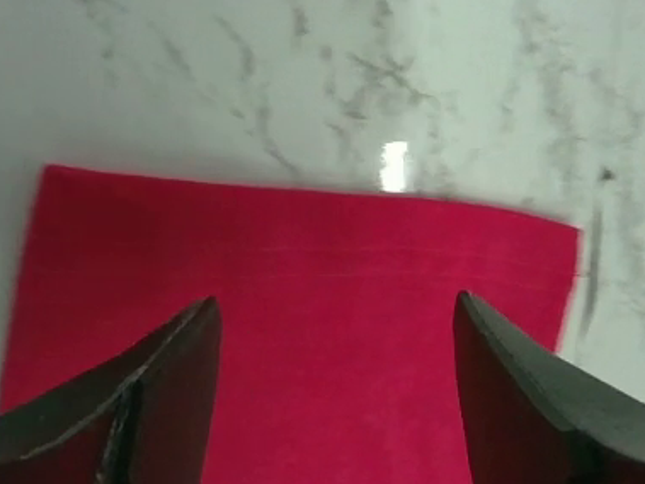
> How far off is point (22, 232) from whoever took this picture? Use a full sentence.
From where the picture was taken, point (22, 232) is about 14.4 cm away.
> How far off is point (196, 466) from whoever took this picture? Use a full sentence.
From where the picture was taken, point (196, 466) is about 12.5 cm away.
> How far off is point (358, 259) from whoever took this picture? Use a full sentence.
From where the picture was taken, point (358, 259) is about 18.3 cm away.
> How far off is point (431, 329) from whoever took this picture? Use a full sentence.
From where the picture was taken, point (431, 329) is about 20.1 cm away.
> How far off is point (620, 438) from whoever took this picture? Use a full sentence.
From where the picture was taken, point (620, 438) is about 7.1 cm away.
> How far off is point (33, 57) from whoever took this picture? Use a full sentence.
From where the picture was taken, point (33, 57) is about 13.7 cm away.
